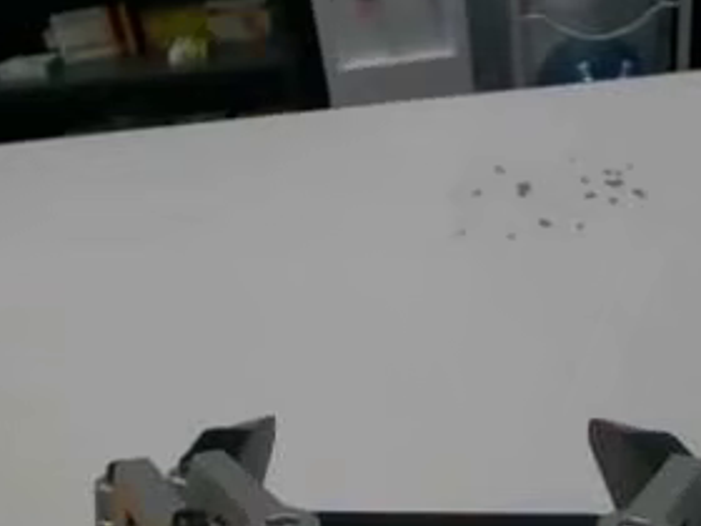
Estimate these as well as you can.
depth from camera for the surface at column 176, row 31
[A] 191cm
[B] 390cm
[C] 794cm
A
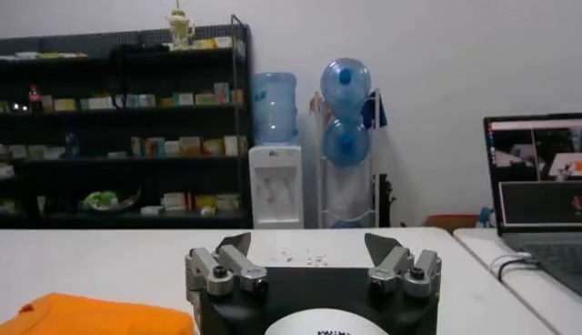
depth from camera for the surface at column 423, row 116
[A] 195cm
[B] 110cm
A
